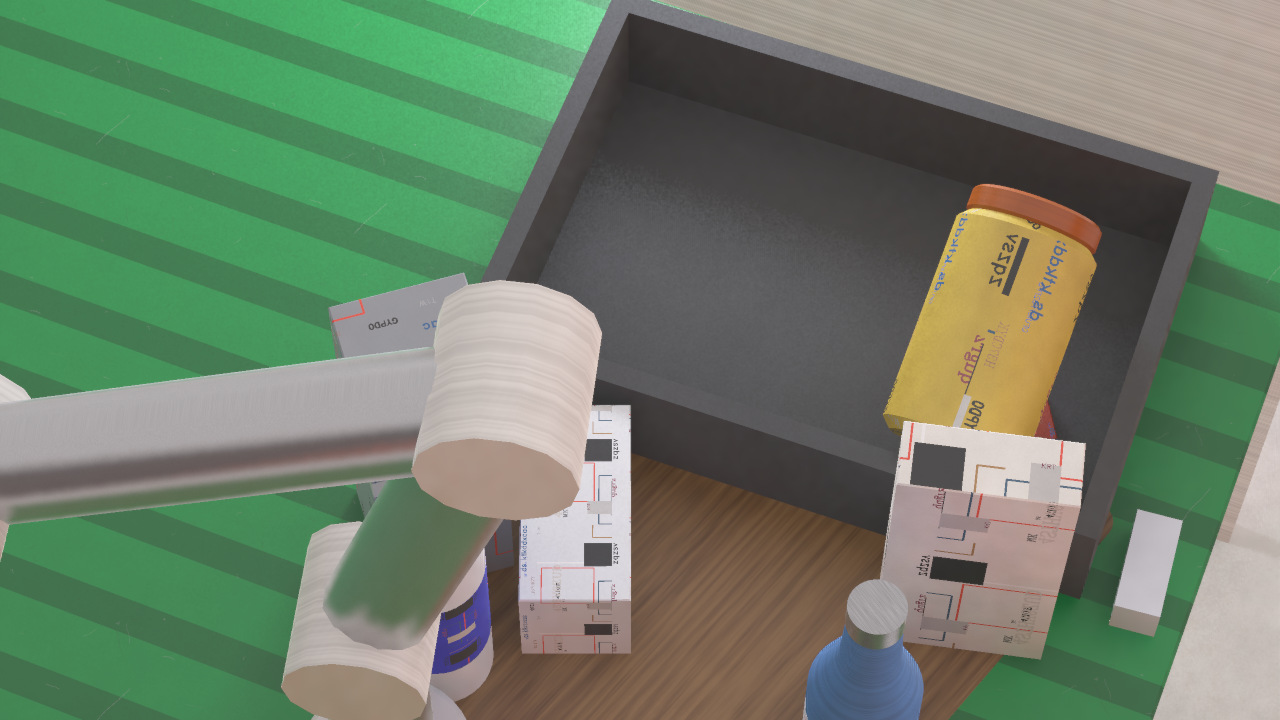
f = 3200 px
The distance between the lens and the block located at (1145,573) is 1.81 m.
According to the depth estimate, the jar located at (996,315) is 1.77 m from the camera.
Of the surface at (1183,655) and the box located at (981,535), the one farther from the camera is the surface at (1183,655).
